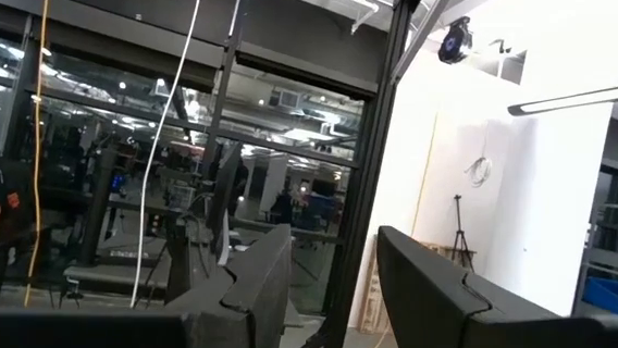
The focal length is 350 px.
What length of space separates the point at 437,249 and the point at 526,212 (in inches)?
34.98

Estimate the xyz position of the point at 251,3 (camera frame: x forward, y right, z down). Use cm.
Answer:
(329.2, -53.8, -159.4)

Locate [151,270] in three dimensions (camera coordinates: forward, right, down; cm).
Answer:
(118.4, -54.0, 33.0)

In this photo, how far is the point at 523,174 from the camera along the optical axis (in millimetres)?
3276

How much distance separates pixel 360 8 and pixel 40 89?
9.766ft

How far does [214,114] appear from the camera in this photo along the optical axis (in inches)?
135.33

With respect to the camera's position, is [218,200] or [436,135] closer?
[218,200]

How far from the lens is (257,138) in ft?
11.970

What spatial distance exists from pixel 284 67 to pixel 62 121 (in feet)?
6.793

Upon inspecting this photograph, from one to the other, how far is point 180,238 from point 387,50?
24.10 inches

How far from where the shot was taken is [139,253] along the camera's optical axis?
1.177m

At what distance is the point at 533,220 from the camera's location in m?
3.138

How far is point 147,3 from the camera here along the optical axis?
2967mm

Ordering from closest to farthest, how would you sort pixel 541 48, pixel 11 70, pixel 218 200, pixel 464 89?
pixel 218 200, pixel 11 70, pixel 541 48, pixel 464 89

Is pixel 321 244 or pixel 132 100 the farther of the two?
pixel 321 244

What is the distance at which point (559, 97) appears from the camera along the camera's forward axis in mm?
2754

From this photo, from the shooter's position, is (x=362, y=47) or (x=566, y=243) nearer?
(x=566, y=243)

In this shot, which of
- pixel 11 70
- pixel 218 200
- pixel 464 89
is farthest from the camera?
pixel 464 89

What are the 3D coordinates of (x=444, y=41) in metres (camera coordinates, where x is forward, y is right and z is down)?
(3.122, 1.185, -1.160)

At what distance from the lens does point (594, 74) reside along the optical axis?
2730mm

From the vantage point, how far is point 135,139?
10.681 feet

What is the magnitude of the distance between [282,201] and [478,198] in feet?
6.677

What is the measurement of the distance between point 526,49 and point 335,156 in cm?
212.5
